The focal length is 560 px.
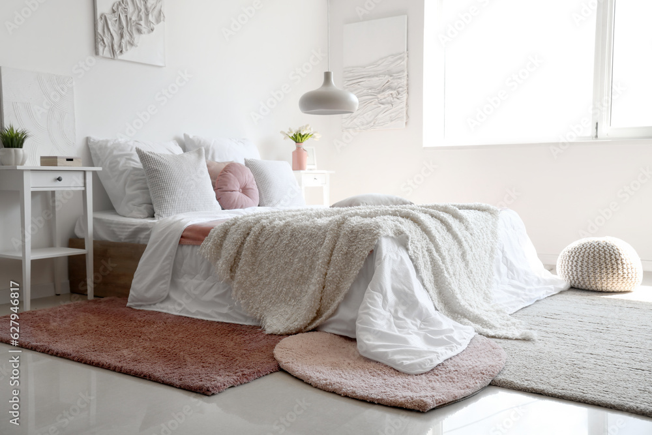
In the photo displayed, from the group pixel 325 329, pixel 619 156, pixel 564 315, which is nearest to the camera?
pixel 325 329

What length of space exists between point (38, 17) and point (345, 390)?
286cm

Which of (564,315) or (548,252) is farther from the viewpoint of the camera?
(548,252)

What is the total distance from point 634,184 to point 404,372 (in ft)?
10.5

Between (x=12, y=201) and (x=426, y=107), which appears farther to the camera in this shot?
(x=426, y=107)

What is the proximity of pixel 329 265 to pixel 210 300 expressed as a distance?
0.73m

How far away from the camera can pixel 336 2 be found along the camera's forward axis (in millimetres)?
5730

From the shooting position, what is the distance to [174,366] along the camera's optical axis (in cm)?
202

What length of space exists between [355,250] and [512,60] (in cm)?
346

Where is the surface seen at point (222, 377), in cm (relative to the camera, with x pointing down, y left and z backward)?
(54, 35, -189)

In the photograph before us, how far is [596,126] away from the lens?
4.48 metres

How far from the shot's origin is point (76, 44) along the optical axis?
347cm

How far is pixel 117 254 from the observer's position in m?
3.21

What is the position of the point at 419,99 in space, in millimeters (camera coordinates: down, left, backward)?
(-1120, -888, -5297)

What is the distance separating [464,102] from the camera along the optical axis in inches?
207

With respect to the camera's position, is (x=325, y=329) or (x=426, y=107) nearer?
(x=325, y=329)

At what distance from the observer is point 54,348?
7.34ft

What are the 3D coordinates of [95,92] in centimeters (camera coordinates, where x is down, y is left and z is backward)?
(-80, 148, -358)

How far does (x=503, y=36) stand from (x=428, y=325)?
12.1 feet

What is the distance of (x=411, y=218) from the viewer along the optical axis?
8.20ft

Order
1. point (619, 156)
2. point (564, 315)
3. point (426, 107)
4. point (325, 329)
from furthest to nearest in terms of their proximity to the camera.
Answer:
1. point (426, 107)
2. point (619, 156)
3. point (564, 315)
4. point (325, 329)

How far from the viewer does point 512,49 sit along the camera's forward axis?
4.96 meters

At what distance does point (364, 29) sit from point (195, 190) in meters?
2.96
